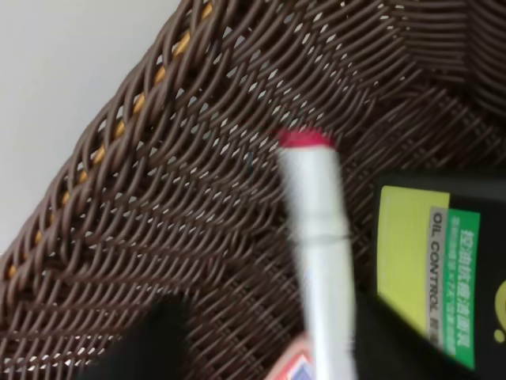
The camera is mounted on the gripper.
| lateral correction for the dark green bottle seen at (443, 286) | Right |
| fingertips to the white marker seen at (316, 238) | 0.059 m |
| the dark green bottle seen at (443, 286) along-axis offset from the fingertips | 0.010 m |
